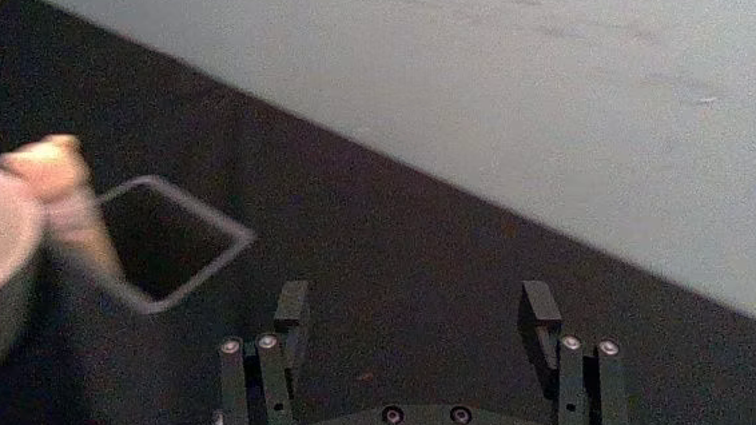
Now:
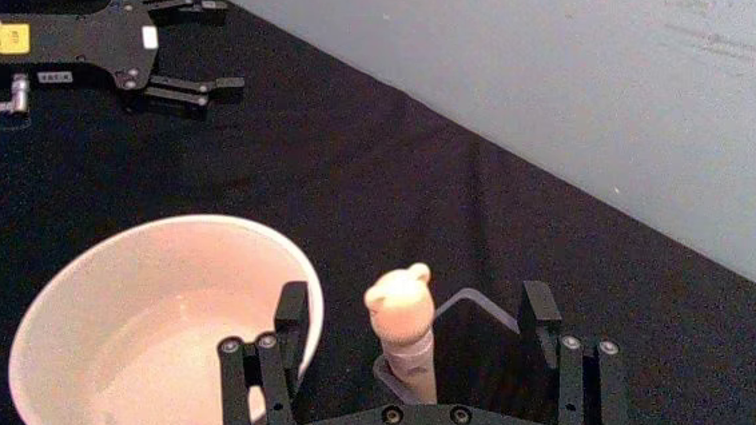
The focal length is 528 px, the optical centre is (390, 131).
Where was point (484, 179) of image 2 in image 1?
[243, 133]
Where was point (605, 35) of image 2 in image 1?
out of view
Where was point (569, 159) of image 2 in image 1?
[323, 111]
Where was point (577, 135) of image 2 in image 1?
[327, 88]
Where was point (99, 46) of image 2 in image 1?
out of view
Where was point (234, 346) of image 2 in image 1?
on the gripper
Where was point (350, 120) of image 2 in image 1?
[109, 86]
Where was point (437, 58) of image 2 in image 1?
[200, 23]
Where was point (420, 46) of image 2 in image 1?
[183, 12]
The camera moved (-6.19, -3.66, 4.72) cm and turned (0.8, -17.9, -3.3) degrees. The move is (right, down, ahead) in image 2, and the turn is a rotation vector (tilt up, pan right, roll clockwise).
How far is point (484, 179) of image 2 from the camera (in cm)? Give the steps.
Same point in image 1: (243, 133)
Lens distortion: small
Corrected for the turn = (243, 133) rotated by (-0.8, 17.9, 3.3) degrees = (411, 137)
Shift in x = 411 − 484 = -73 px
Pixels from centre = 411 − 390 = 21 px
Depth = (focal length × move right − pixels from centre × move ahead) ÷ shift = (528 × (-6.19) − 21 × 4.72) ÷ (-73) = (-3268.32 − 99.12) ÷ (-73) = -3367.44 ÷ (-73) = 46.1 cm
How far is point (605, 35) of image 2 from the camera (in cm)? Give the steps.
Same point in image 1: out of view, so can't triangulate
Estimated depth ≈ 41.4 cm
